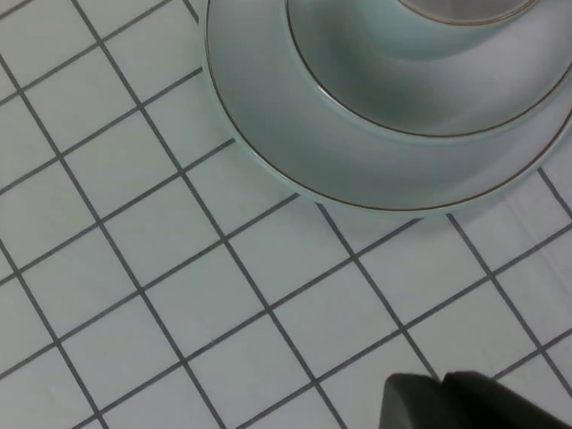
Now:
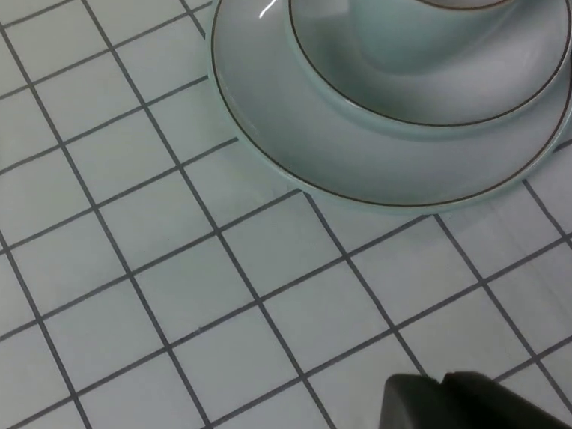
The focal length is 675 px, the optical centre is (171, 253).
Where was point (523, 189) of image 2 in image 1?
[536, 175]
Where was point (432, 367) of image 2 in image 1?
[439, 365]
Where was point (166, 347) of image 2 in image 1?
[182, 361]
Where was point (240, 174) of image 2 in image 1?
[244, 177]
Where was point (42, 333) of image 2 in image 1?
[61, 355]
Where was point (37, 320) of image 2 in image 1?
[55, 343]
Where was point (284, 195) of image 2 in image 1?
[289, 197]
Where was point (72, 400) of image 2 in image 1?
[96, 418]
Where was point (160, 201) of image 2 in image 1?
[164, 211]
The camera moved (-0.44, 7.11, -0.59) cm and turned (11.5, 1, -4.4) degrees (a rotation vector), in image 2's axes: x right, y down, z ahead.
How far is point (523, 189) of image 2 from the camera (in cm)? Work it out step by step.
Same point in image 1: (536, 175)
Lens distortion: small
Without the rotation = (536, 175) rotated by (-11.5, -1, 4.4) degrees = (521, 339)
Parallax in y = 339 - 189 = 150 px
Pixels from centre = 339 - 253 = 86 px
Depth = (focal length * move down - pixels from centre * move ahead) / parallax = (675 * 7.11 - 86 * (-0.59)) / 150 = (4799.25 - (-50.74)) / 150 = 4849.99 / 150 = 32.3 cm
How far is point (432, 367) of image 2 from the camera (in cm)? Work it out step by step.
Same point in image 1: (439, 365)
Lens distortion: small
Without the rotation = (439, 365) rotated by (-11.5, -1, 4.4) degrees = (426, 531)
Parallax in y = 531 - 367 = 164 px
Pixels from centre = 531 - 253 = 278 px
Depth = (focal length * move down - pixels from centre * move ahead) / parallax = (675 * 7.11 - 278 * (-0.59)) / 164 = (4799.25 - (-164.02)) / 164 = 4963.27 / 164 = 30.3 cm
